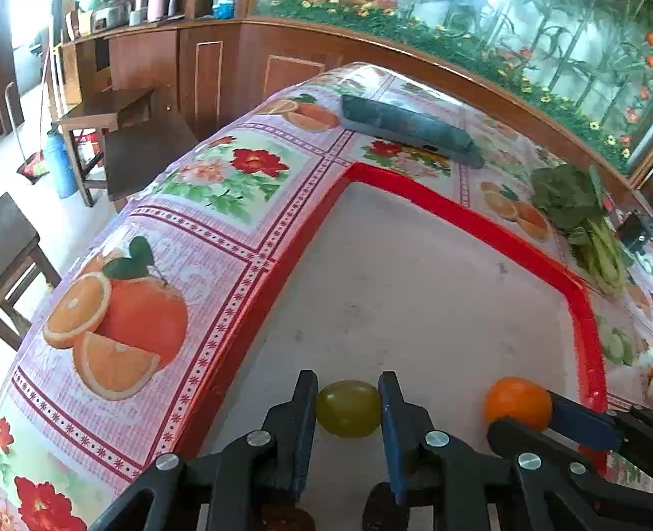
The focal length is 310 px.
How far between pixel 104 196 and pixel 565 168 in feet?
5.310

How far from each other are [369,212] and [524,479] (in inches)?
7.01

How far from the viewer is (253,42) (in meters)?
0.953

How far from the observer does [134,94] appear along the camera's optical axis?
91.5 centimetres

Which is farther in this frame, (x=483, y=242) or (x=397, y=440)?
(x=483, y=242)

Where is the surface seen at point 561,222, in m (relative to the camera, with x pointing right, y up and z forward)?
(0.254, 0.055, 0.265)

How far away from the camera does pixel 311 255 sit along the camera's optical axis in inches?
6.76

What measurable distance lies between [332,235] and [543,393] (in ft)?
0.477

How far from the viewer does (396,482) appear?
6.4cm

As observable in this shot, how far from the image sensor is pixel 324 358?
0.137 metres

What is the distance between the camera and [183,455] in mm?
84

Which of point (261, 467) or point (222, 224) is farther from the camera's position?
point (222, 224)

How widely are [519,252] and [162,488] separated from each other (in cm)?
23.2

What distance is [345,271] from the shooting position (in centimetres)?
17.1

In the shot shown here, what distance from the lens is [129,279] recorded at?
134 millimetres

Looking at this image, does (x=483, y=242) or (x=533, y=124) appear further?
(x=533, y=124)

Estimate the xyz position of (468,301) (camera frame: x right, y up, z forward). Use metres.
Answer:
(0.087, -0.021, 0.176)

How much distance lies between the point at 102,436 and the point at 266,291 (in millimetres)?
98

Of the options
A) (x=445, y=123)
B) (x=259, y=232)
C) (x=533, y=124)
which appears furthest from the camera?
(x=533, y=124)

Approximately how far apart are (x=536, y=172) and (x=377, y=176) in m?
0.279

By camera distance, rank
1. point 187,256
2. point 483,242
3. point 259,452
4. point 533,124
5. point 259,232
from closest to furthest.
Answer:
1. point 259,452
2. point 187,256
3. point 259,232
4. point 483,242
5. point 533,124

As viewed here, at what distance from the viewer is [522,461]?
0.182 feet

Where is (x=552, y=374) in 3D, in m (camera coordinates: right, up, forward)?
(0.148, -0.068, 0.154)
